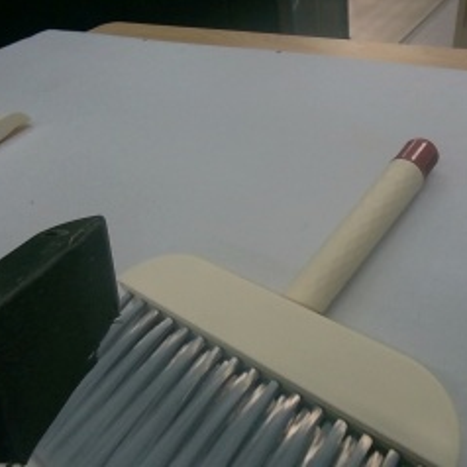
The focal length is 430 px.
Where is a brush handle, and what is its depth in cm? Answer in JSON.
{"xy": [318, 285], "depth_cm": 20.0}
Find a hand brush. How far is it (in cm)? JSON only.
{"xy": [234, 381], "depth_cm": 18.0}
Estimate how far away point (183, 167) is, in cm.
30.7
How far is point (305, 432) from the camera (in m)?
0.16
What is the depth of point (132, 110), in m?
0.39
